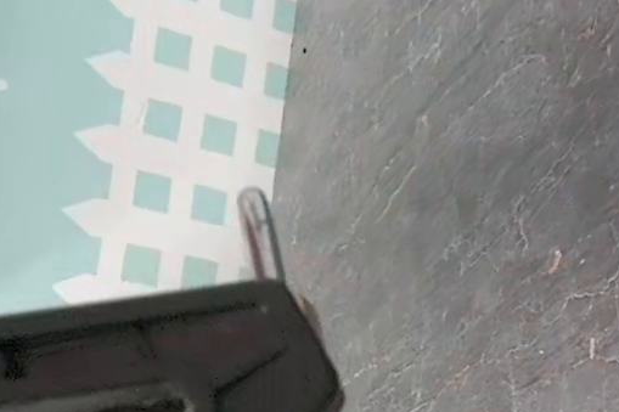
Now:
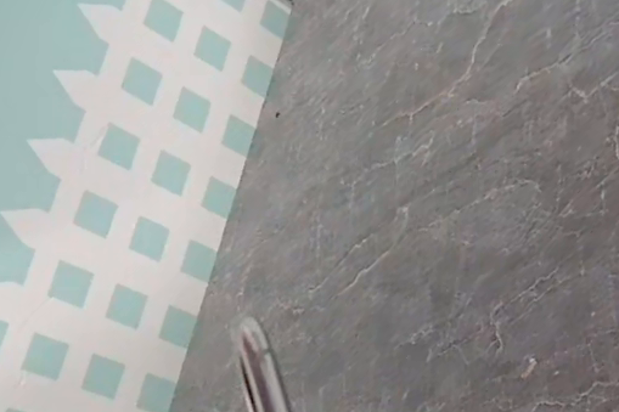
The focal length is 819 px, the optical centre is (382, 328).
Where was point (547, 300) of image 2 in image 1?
[566, 183]
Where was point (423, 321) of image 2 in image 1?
[453, 233]
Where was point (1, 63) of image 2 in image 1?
[35, 63]
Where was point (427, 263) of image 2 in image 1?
[450, 170]
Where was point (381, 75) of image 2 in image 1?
out of view
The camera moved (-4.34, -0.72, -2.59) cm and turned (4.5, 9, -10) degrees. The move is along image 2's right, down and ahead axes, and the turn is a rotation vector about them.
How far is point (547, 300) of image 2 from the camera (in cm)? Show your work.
Match in image 1: (566, 183)
Lens distortion: small, but non-square pixels can throw off triangulation
Depth by eye ≈ 34.1 cm
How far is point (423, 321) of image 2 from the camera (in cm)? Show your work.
Match in image 1: (453, 233)
Lens distortion: small
With the camera's turn undone = (453, 233) rotated by (-4.5, -9, 10) degrees = (334, 300)
Shift in x = 334 - 423 = -89 px
Pixels from centre = 334 - 382 = -48 px
Depth = (focal length × move right - pixels from centre × move ahead) / shift = (819 × (-4.34) - (-48) × (-2.59)) / (-89) = (-3554.46 - 124.32) / (-89) = -3678.78 / (-89) = 41.3 cm
